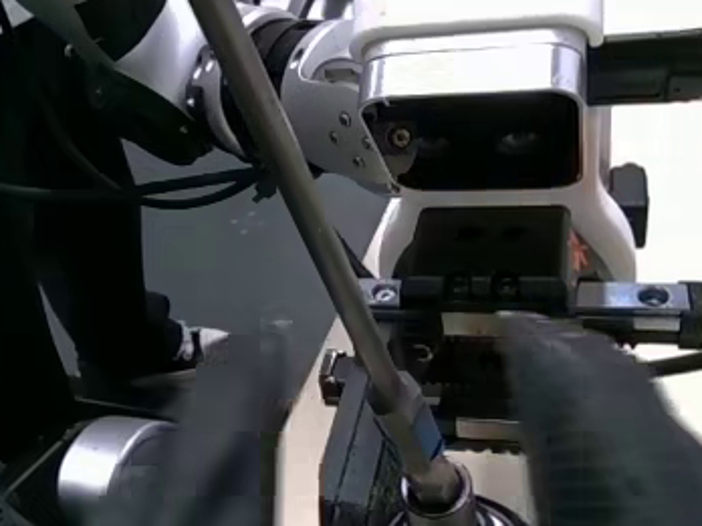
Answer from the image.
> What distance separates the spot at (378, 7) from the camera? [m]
0.142
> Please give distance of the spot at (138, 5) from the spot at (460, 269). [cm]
21.7
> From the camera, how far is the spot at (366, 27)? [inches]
5.6
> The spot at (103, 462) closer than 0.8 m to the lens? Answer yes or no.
Yes.
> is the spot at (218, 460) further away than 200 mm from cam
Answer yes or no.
No.
